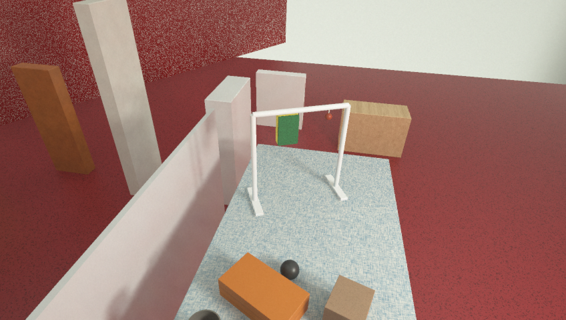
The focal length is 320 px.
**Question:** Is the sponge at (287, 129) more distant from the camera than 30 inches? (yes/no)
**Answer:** Yes.

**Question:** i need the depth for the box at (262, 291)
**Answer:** 32.9 inches.

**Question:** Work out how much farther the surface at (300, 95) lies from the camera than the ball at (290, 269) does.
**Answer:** 78.7 inches.

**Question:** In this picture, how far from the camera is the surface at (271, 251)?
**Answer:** 40.7 inches.

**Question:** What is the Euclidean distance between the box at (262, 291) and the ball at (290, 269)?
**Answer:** 4.5 inches.

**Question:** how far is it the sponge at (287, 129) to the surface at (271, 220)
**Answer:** 13.0 inches.

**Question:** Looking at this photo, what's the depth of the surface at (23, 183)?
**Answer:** 90.9 inches.

